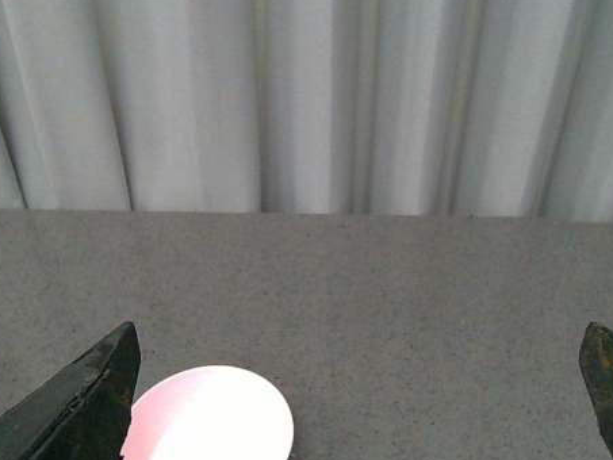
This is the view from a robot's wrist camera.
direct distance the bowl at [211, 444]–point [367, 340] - 17.4 cm
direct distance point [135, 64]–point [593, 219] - 62.7 cm
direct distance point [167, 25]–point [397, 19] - 26.3 cm
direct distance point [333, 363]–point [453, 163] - 36.4 cm
